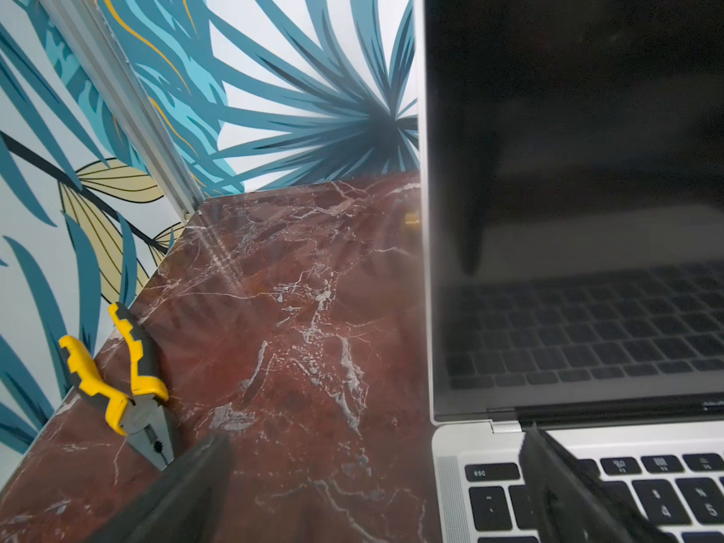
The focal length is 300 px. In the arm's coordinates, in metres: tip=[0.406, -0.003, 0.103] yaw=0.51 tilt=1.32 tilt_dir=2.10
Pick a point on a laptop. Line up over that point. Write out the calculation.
Laptop: at (645, 447)
Spot straight below the gripper: (393, 516)
Offset right in the picture ≈ 0.130 m
Offset up in the picture ≈ 0.020 m
Picture right, in the arm's axes = (cos(yaw), sin(yaw)) = (cos(0.51), sin(0.51)) = (0.873, 0.488)
Picture up, in the arm's axes = (-sin(yaw), cos(yaw)) = (-0.488, 0.873)
Move = offset right × picture right + offset up × picture up = 0.130 × (0.873, 0.488) + 0.020 × (-0.488, 0.873) = (0.104, 0.081) m
New position = tip + move = (0.406, -0.003) + (0.104, 0.081) = (0.510, 0.078) m
Distance to move = √(0.104² + 0.081²) = 0.132 m
Lined up already (within 0.02 m)? 0.132 ≥ 0.02, so no
